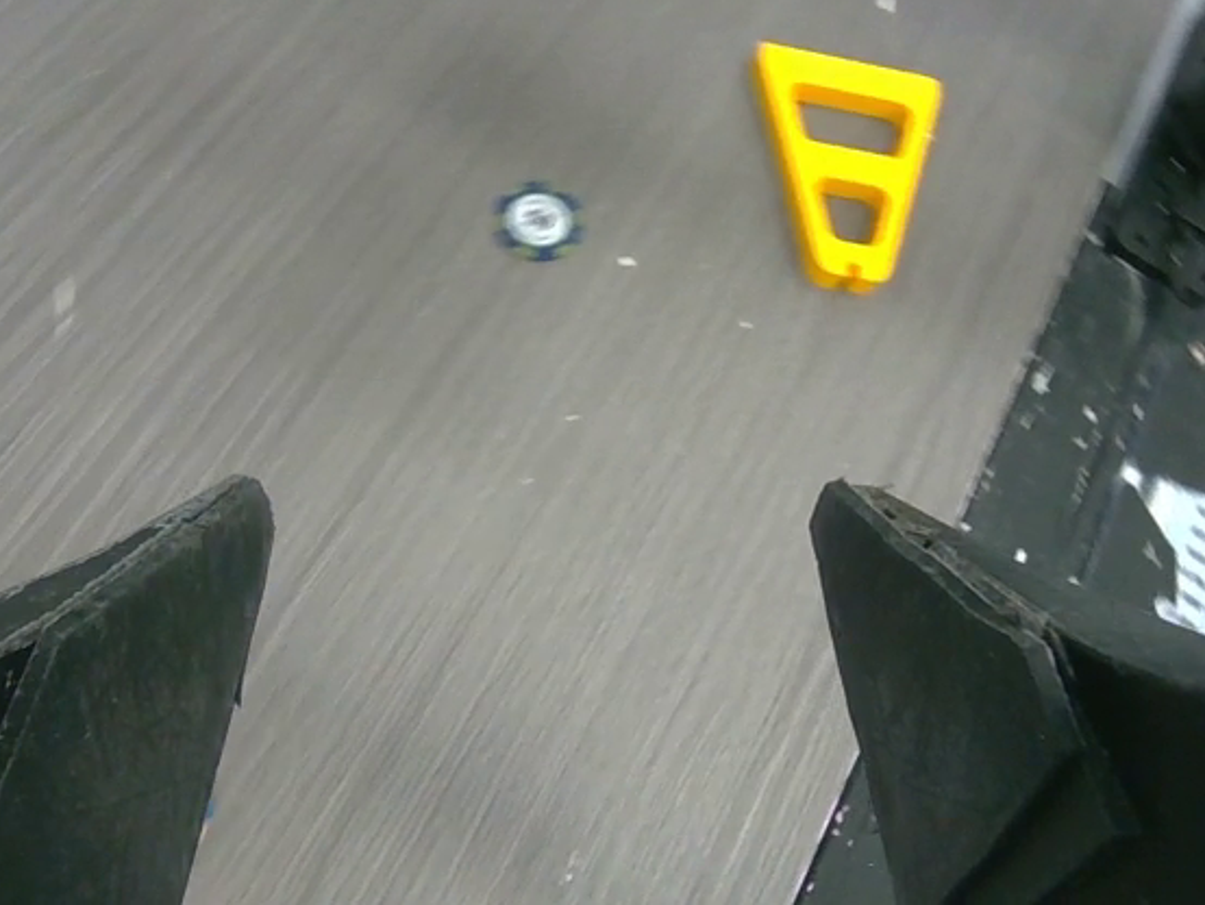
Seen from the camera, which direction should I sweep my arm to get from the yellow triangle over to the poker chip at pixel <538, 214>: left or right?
left
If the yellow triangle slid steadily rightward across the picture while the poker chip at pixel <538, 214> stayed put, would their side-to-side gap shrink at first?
no
